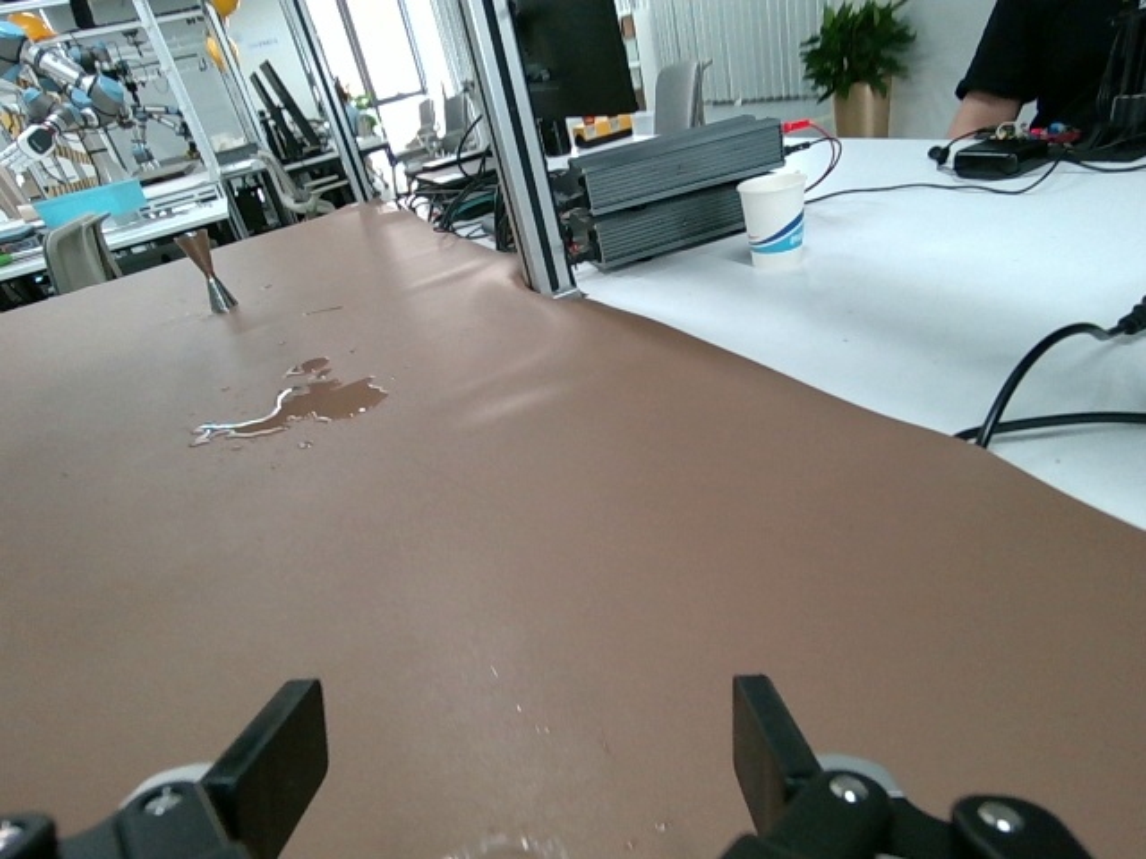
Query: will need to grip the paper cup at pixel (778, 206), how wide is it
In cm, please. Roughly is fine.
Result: 6 centimetres
